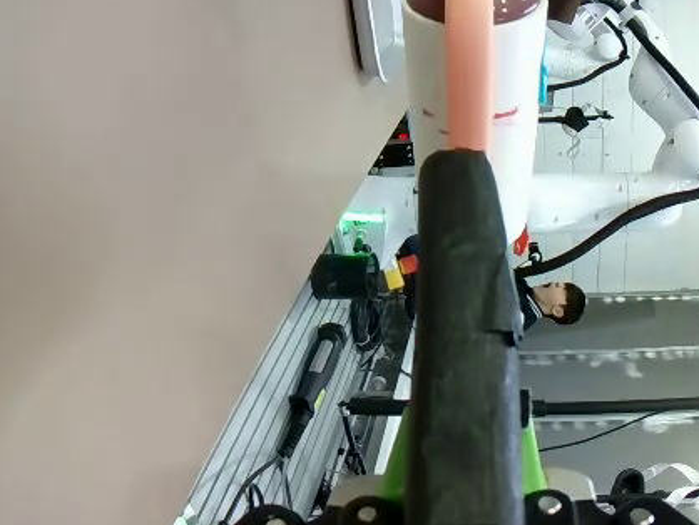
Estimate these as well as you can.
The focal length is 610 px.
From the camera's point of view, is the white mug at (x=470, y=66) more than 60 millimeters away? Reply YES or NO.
YES
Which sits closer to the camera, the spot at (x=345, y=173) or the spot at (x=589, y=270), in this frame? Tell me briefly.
It looks like the spot at (x=345, y=173) is nearer.
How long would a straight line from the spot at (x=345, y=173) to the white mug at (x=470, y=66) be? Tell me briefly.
I get 594 millimeters.
